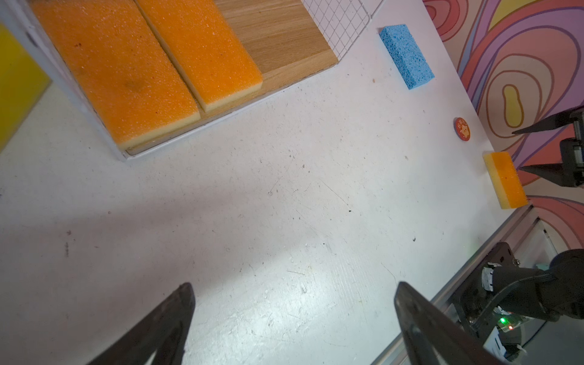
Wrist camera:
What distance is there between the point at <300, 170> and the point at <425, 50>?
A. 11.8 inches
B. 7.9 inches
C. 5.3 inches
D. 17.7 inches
D

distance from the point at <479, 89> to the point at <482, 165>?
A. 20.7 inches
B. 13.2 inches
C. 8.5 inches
C

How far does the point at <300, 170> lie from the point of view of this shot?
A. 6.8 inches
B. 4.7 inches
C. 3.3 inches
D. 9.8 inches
D

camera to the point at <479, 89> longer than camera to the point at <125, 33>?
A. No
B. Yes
B

